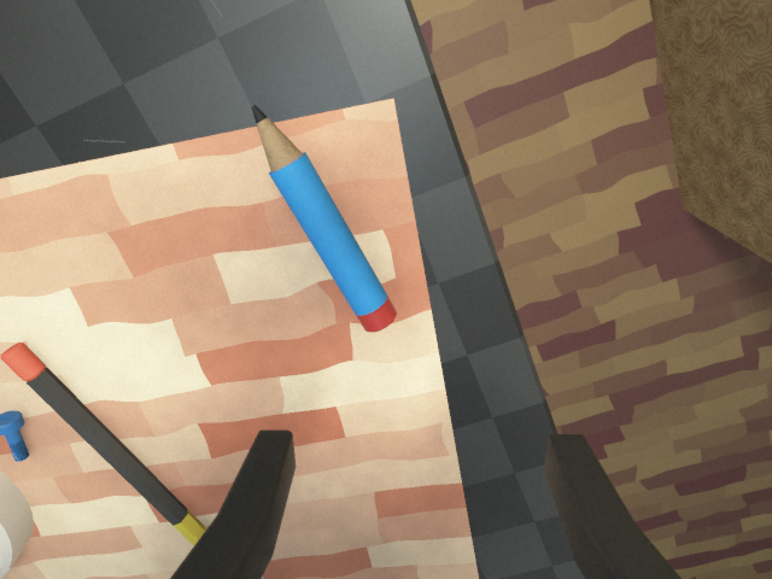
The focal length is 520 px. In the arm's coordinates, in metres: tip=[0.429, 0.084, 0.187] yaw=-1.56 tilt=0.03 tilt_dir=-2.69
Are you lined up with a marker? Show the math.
Marker: pixel (325, 227)
Going straight down, the gripper lands at: (408, 273)
Gap right in the picture ≈ -0.030 m
Gap up in the picture ≈ 0.024 m
Picture right, in the arm's axes = (cos(yaw), sin(yaw)) = (cos(-1.56), sin(-1.56)) = (0.011, -1.000)
Picture up, in the arm's axes = (-sin(yaw), cos(yaw)) = (1.000, 0.011)
Move = gap right × picture right + gap up × picture up = -0.030 × (0.011, -1.000) + 0.024 × (1.000, 0.011) = (0.024, 0.030) m
Goal = tip + move = (0.429, 0.084) + (0.024, 0.030) = (0.453, 0.114) m
Distance to move = √(0.024² + 0.030²) = 0.038 m
Lined up (within 0.02 m)? 0.038 ≥ 0.02, so no
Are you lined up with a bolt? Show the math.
Bolt: pixel (13, 433)
Going straight down, the gripper lands at: (408, 273)
Gap right in the picture ≈ -0.178 m
Gap up in the picture ≈ -0.075 m
Picture right, in the arm's axes = (cos(yaw), sin(yaw)) = (cos(-1.56), sin(-1.56)) = (0.011, -1.000)
Picture up, in the arm's axes = (-sin(yaw), cos(yaw)) = (1.000, 0.011)
Move = gap right × picture right + gap up × picture up = -0.178 × (0.011, -1.000) + (-0.075) × (1.000, 0.011) = (-0.077, 0.177) m
Goal = tip + move = (0.429, 0.084) + (-0.077, 0.177) = (0.352, 0.261) m
Distance to move = √((-0.077)² + 0.177²) = 0.193 m
Lined up (within 0.02 m)? 0.193 ≥ 0.02, so no
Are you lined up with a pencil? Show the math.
Pencil: pixel (101, 439)
Going straight down, the gripper lands at: (408, 273)
Gap right in the picture ≈ -0.138 m
Gap up in the picture ≈ -0.078 m
Picture right, in the arm's axes = (cos(yaw), sin(yaw)) = (cos(-1.56), sin(-1.56)) = (0.011, -1.000)
Picture up, in the arm's axes = (-sin(yaw), cos(yaw)) = (1.000, 0.011)
Move = gap right × picture right + gap up × picture up = -0.138 × (0.011, -1.000) + (-0.078) × (1.000, 0.011) = (-0.080, 0.137) m
Goal = tip + move = (0.429, 0.084) + (-0.080, 0.137) = (0.349, 0.221) m
Distance to move = √((-0.080)² + 0.137²) = 0.159 m
Lined up (within 0.02 m)? 0.159 ≥ 0.02, so no
